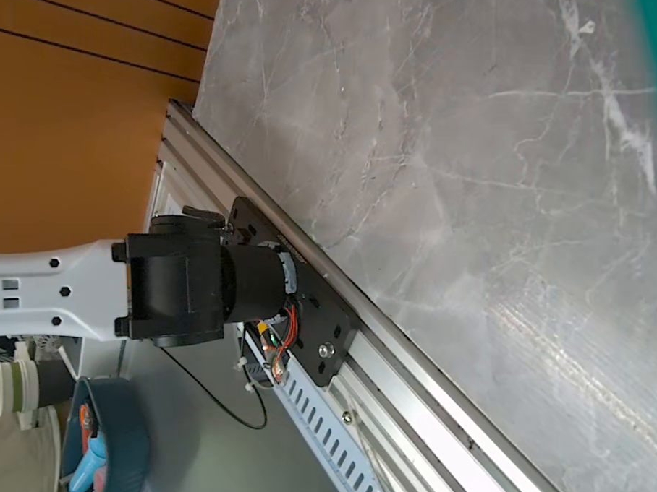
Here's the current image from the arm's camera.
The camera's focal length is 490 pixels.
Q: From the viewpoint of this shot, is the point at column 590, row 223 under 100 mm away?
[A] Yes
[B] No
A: [B]
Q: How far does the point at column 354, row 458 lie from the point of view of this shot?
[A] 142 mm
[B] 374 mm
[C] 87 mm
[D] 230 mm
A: [B]
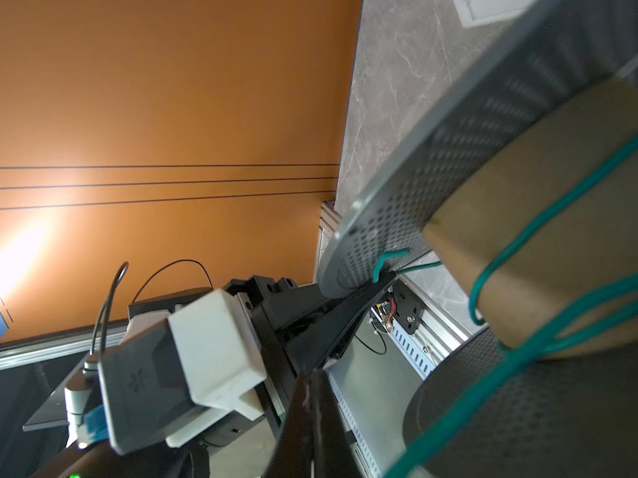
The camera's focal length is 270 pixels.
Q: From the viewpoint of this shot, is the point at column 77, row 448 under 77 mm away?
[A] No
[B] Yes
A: [A]
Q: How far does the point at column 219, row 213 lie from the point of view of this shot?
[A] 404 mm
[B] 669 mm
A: [B]
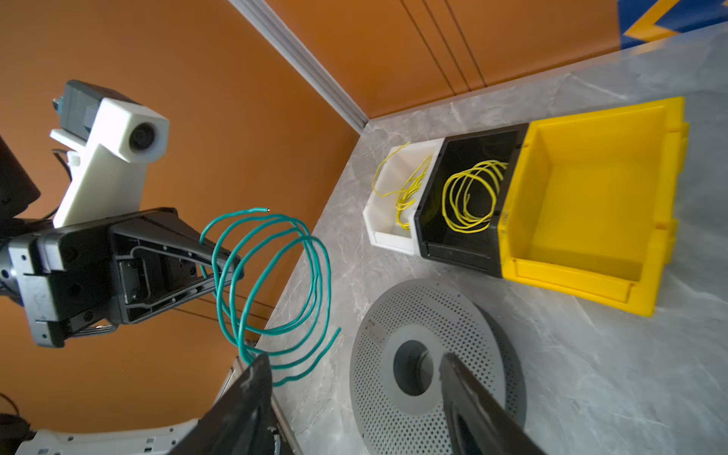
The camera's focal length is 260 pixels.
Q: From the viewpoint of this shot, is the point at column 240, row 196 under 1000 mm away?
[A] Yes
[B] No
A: [A]
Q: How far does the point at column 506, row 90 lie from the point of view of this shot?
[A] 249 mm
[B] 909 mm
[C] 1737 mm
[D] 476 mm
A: [D]
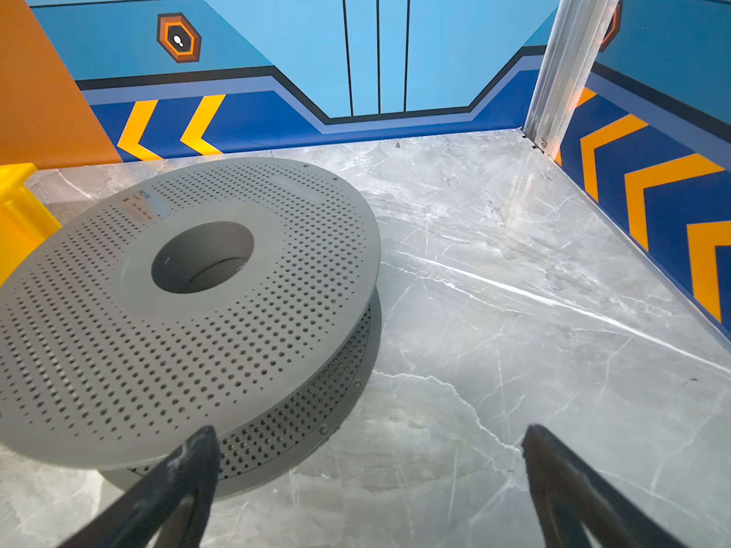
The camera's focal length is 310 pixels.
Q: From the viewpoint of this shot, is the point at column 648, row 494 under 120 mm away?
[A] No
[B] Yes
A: [A]
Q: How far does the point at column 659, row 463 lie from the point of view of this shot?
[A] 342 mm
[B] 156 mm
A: [B]
